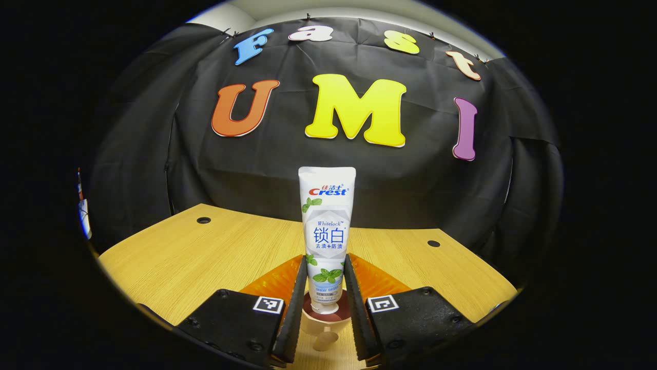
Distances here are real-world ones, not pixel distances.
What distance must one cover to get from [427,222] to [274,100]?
84.9 centimetres

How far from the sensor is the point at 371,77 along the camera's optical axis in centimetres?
49.1

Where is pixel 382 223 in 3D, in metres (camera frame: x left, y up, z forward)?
(-0.225, -0.158, 0.621)

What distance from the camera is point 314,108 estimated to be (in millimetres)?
531

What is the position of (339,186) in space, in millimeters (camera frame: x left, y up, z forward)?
(-8, 2, 105)

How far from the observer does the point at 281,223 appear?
23.40 inches

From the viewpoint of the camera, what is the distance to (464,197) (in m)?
0.570

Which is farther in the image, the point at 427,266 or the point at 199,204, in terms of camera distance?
the point at 199,204

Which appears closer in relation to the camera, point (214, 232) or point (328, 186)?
point (328, 186)

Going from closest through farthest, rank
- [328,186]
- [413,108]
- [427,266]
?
[328,186]
[427,266]
[413,108]

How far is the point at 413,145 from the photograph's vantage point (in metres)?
0.546

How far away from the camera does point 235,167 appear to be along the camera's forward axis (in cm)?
56.8

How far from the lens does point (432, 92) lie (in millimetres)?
497

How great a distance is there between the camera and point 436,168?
547mm

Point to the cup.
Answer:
(325, 317)

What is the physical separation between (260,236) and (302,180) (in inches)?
17.91

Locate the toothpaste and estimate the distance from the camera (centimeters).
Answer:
(327,226), 10.9 centimeters

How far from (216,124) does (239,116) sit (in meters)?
0.121

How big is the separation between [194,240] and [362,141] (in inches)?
26.31
